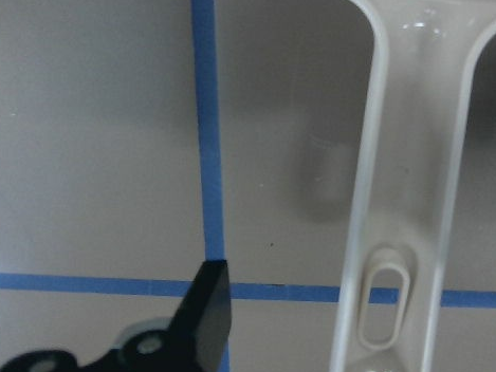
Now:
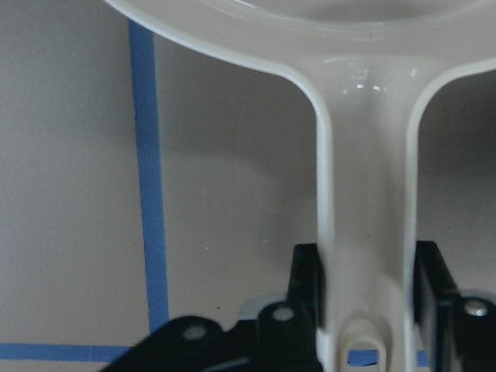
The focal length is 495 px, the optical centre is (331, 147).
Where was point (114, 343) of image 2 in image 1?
[172, 278]
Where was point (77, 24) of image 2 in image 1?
out of view
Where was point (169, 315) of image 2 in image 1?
[225, 251]
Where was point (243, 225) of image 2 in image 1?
[296, 163]
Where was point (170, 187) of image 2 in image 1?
[226, 125]
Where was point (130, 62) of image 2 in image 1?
[187, 0]
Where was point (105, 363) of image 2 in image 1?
[164, 297]
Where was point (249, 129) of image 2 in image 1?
[302, 67]
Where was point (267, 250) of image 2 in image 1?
[319, 189]
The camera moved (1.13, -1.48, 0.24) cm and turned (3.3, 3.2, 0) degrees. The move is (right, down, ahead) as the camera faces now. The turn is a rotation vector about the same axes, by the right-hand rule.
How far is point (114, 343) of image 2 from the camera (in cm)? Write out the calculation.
Match in image 1: (172, 278)
Lens distortion: small
With the camera's turn undone = (172, 278) rotated by (-3.3, -3.2, 0) degrees = (138, 312)
Parallax in y = 312 − 343 = -31 px
Pixels from centre = 312 − 147 = 165 px
Depth = (focal length × move down − pixels from centre × move ahead) / parallax = (495 × (-1.48) − 165 × 0.24) / (-31) = (-732.6 − 39.6) / (-31) = -772.2 / (-31) = 24.9 cm
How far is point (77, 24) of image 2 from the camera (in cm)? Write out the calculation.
Match in image 1: out of view, so can't triangulate
Depth ≈ 19.9 cm
